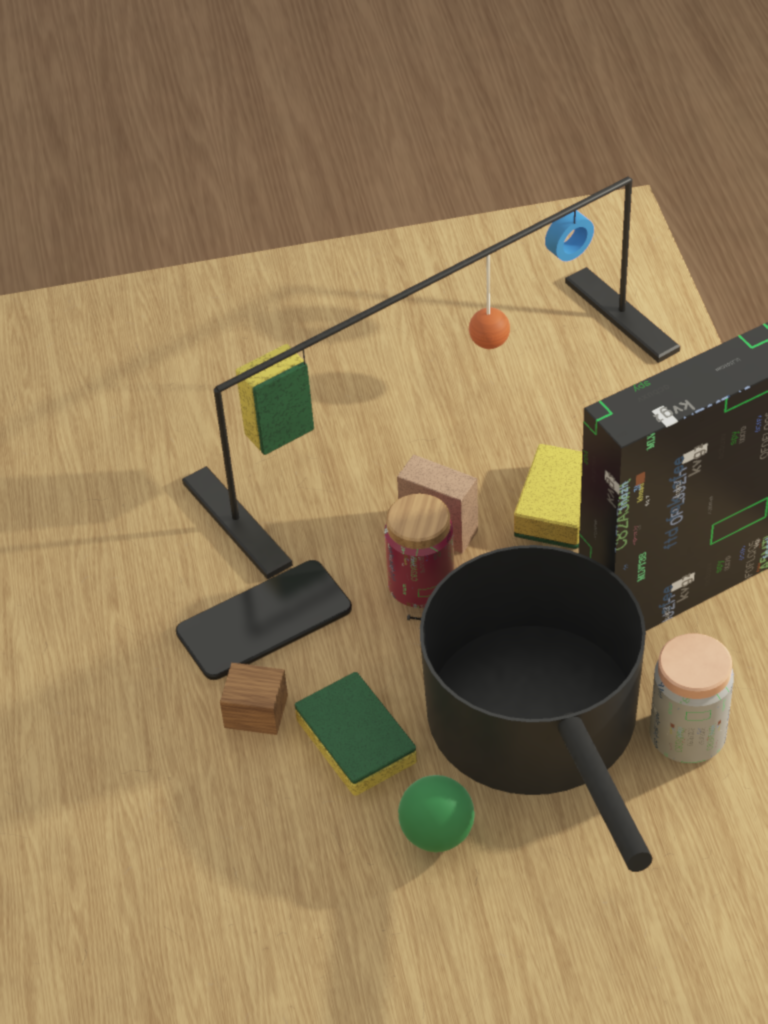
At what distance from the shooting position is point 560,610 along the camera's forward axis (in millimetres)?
1997

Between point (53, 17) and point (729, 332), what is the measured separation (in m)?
1.604

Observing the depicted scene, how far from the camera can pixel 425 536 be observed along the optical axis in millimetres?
1972

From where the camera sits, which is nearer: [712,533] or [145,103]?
[712,533]

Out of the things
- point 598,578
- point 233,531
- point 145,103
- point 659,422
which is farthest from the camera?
point 145,103

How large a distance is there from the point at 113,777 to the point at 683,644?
20.86 inches

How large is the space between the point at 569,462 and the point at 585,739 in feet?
1.339

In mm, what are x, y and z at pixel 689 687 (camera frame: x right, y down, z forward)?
(264, 152, 1831)

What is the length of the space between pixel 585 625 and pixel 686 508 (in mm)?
161

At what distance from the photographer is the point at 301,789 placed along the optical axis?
6.277ft

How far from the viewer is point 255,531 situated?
2.106 meters

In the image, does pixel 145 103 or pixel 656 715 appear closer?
pixel 656 715

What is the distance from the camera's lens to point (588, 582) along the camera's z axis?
1.949 metres

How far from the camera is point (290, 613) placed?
6.691ft

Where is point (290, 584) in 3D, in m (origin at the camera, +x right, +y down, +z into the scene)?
(-0.091, 0.071, 2.064)

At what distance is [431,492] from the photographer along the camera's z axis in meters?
2.046

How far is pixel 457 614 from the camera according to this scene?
6.459 feet
